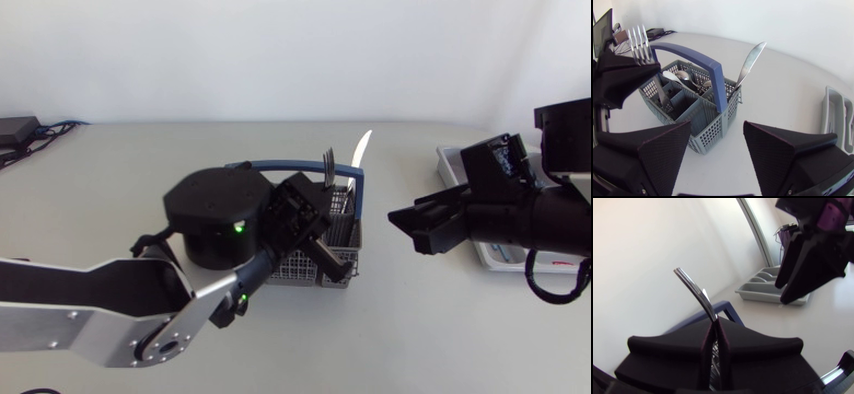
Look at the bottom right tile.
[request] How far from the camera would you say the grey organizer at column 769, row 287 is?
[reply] Its depth is about 54 centimetres.
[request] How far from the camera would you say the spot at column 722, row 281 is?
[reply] Its depth is about 89 centimetres.
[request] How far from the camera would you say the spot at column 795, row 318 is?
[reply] Its depth is about 35 centimetres.
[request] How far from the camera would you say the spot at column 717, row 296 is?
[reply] Its depth is about 82 centimetres.
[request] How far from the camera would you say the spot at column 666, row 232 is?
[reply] Its depth is about 62 centimetres.
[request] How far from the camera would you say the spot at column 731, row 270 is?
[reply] Its depth is about 95 centimetres.
